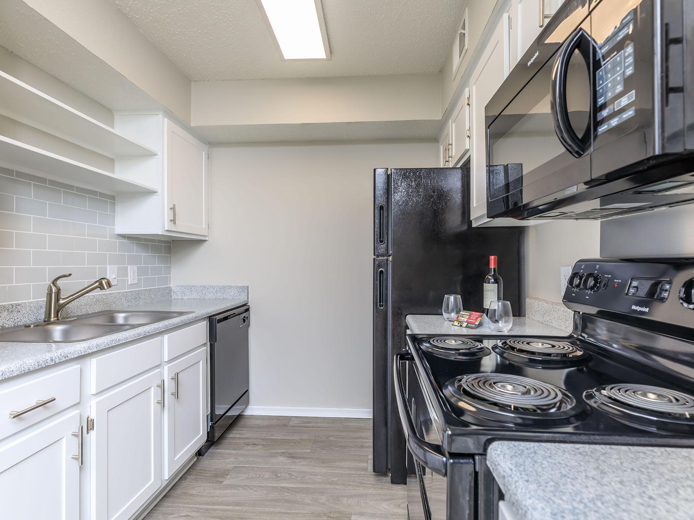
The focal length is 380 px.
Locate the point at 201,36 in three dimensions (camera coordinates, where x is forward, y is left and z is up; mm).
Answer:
(2122, 817, 1254)

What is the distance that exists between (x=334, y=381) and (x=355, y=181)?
156 centimetres

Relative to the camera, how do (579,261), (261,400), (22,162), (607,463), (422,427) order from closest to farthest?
1. (607,463)
2. (422,427)
3. (579,261)
4. (22,162)
5. (261,400)

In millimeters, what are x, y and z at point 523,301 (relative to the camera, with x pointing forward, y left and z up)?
(1920, -882, -209)

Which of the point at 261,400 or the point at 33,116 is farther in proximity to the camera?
the point at 261,400

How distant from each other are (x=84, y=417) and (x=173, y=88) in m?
1.99

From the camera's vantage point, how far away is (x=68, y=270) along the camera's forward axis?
78.7 inches

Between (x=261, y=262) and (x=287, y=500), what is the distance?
1.68 meters

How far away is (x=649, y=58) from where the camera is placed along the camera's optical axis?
0.52 meters

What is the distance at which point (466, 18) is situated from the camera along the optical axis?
1.86 m

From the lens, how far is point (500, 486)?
0.49 m

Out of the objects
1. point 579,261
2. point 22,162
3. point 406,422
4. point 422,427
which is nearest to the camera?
point 406,422

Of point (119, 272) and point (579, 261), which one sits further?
point (119, 272)

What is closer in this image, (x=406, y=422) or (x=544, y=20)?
(x=406, y=422)

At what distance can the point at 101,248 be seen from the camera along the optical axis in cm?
226

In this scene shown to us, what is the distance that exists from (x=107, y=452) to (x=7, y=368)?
58 cm

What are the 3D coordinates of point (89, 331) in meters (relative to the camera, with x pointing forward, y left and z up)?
(1.78, 1.22, -0.34)

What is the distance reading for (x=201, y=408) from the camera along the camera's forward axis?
7.15 feet

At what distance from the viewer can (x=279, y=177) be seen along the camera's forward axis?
3.00 m

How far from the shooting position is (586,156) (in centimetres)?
68

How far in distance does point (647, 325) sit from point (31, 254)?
2.38 m

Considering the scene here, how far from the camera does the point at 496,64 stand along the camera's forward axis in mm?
1458

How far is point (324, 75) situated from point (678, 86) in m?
2.41
